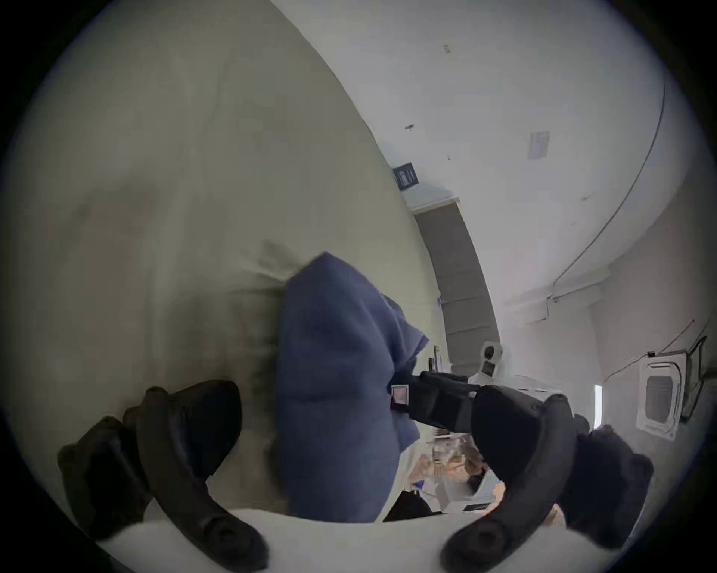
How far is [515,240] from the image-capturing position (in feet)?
5.920

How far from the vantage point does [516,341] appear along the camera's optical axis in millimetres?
2871

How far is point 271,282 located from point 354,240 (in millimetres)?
155

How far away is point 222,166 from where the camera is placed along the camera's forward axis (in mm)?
90

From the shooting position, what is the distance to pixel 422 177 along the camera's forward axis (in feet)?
3.652

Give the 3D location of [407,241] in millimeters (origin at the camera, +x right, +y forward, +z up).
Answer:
(159, 673, 153)

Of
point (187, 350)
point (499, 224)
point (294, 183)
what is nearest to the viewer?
point (187, 350)

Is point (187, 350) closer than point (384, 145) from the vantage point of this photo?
Yes

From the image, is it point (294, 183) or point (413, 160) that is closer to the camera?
point (294, 183)

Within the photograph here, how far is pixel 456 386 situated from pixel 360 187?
1.070 feet

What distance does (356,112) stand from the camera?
590mm

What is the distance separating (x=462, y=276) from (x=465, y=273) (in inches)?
1.12

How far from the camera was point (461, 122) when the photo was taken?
2.479 feet

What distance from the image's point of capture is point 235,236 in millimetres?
96

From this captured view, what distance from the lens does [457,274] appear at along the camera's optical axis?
1060 mm

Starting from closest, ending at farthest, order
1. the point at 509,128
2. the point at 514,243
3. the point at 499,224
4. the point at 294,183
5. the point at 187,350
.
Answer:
the point at 187,350 < the point at 294,183 < the point at 509,128 < the point at 499,224 < the point at 514,243

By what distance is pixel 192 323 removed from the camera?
0.067 meters

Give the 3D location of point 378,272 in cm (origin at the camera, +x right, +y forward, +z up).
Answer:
(2.9, 31.1, 2.3)

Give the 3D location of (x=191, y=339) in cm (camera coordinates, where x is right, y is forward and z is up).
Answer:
(-6.6, 6.5, -2.1)

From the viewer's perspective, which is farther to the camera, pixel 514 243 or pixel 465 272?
pixel 514 243

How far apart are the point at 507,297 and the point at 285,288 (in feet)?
11.077

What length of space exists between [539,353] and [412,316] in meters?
3.715

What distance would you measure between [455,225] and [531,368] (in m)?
3.154
